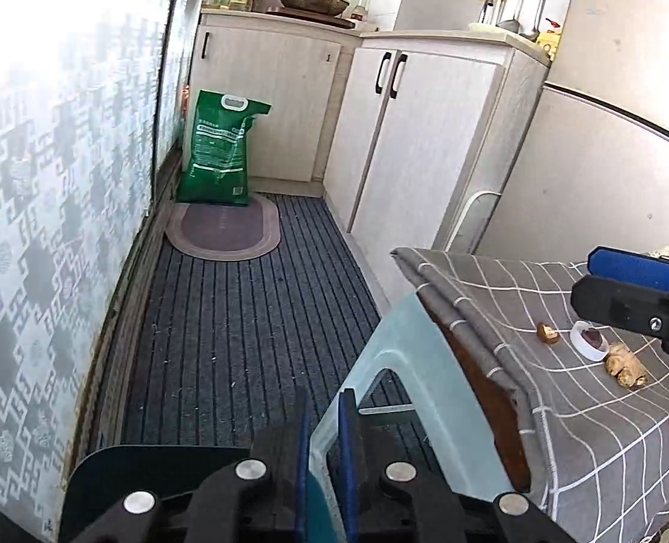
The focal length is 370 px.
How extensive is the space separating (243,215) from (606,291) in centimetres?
125.4

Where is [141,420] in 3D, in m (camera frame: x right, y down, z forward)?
(-0.341, 0.257, 0.548)

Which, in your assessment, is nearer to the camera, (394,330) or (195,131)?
(394,330)

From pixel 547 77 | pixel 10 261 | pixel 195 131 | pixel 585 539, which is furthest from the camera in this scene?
pixel 195 131

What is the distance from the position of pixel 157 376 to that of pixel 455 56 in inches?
34.88

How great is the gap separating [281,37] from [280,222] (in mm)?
699

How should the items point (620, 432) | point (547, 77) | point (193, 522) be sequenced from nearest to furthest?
point (193, 522) < point (620, 432) < point (547, 77)

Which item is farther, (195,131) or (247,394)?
(195,131)

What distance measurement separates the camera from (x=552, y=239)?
0.507 meters

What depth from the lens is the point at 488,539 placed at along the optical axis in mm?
57

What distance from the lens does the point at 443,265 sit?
262mm

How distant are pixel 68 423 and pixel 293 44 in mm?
1324

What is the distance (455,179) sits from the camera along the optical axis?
2.171 ft

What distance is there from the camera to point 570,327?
275mm

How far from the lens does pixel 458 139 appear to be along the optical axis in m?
0.651

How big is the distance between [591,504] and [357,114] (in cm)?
123.0

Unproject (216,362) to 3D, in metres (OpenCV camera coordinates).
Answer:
(-0.242, 0.183, 0.710)

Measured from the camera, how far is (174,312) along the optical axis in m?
0.797

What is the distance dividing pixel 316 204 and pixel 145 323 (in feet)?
3.017

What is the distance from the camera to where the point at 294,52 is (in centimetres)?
118.3

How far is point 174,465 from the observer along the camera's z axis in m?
0.277

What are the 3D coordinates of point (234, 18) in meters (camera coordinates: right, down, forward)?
(-0.343, -0.919, 1.063)

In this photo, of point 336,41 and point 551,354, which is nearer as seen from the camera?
point 551,354
